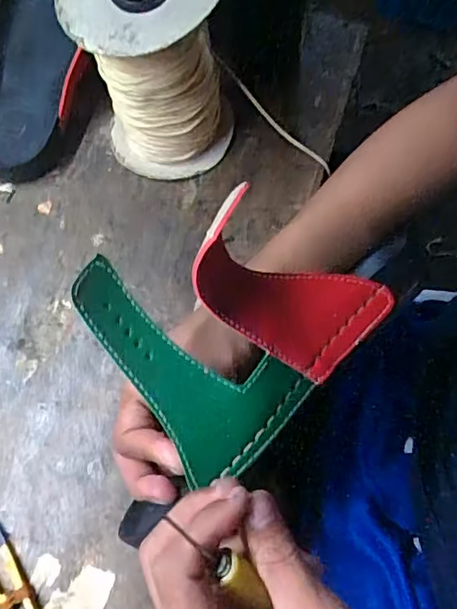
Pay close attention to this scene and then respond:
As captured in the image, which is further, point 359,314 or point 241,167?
point 241,167

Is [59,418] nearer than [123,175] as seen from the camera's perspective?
Yes

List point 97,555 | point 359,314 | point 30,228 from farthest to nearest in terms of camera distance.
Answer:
point 30,228
point 97,555
point 359,314

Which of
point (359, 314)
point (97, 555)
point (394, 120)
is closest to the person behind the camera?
point (359, 314)

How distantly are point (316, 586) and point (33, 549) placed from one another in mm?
224

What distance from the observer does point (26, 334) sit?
0.421 m

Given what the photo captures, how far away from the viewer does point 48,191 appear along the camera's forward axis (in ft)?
1.496

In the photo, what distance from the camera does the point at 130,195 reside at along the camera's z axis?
0.456 meters

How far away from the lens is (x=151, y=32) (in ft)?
1.087

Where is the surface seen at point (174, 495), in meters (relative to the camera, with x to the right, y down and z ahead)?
(-0.030, 0.106, 0.307)

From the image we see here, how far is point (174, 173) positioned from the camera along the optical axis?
45.3cm

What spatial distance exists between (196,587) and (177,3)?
31.8cm

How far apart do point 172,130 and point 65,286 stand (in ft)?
0.477

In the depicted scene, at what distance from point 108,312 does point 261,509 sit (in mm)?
120

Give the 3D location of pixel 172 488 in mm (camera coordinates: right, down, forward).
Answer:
(-32, 103, 310)

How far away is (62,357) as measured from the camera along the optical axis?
0.412 meters

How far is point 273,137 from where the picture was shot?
0.458 meters

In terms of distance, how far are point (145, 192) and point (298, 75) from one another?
16.2 centimetres

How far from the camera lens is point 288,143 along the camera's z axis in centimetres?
45.2

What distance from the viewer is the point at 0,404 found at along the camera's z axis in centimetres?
40.4

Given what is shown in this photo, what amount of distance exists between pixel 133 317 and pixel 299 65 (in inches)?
11.36

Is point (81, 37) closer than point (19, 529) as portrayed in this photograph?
Yes

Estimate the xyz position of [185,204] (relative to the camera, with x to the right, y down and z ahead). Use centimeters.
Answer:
(-3.5, -8.1, 45.2)
